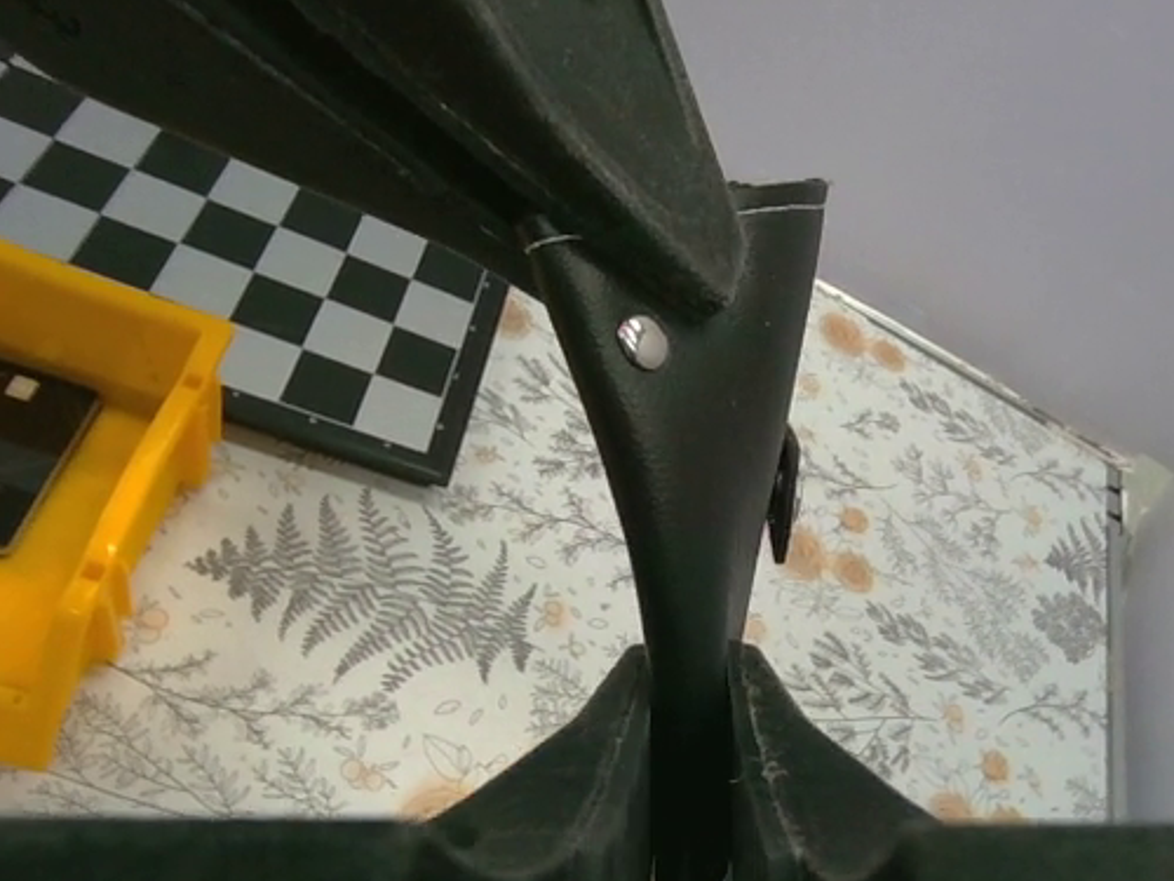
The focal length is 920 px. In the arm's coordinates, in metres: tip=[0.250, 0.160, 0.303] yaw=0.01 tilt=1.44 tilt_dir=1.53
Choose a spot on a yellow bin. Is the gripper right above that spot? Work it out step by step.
Yellow bin: pixel (19, 595)
Spot straight below the gripper: (691, 667)
Error right in the picture: about -0.179 m
Error up in the picture: about 0.115 m
Picture right, in the arm's axes = (cos(yaw), sin(yaw)) = (cos(0.01), sin(0.01)) = (1.000, 0.010)
Picture up, in the arm's axes = (-sin(yaw), cos(yaw)) = (-0.010, 1.000)
Move = error right * picture right + error up * picture up = -0.179 * (1.000, 0.010) + 0.115 * (-0.010, 1.000) = (-0.180, 0.113) m
New position = tip + move = (0.250, 0.160) + (-0.180, 0.113) = (0.070, 0.273) m
Distance to move = sqrt((-0.180)^2 + 0.113^2) = 0.213 m
Lined up (within 0.02 m)? 0.213 >= 0.02, so no
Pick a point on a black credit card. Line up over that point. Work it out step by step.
Black credit card: pixel (19, 419)
Spot straight below the gripper: (691, 667)
Error right in the picture: about -0.204 m
Error up in the picture: about 0.191 m
Picture right, in the arm's axes = (cos(yaw), sin(yaw)) = (cos(0.01), sin(0.01)) = (1.000, 0.010)
Picture up, in the arm's axes = (-sin(yaw), cos(yaw)) = (-0.010, 1.000)
Move = error right * picture right + error up * picture up = -0.204 * (1.000, 0.010) + 0.191 * (-0.010, 1.000) = (-0.206, 0.189) m
New position = tip + move = (0.250, 0.160) + (-0.206, 0.189) = (0.044, 0.349) m
Distance to move = sqrt((-0.206)^2 + 0.189^2) = 0.280 m
Already lined up (within 0.02 m)? 0.280 >= 0.02, so no
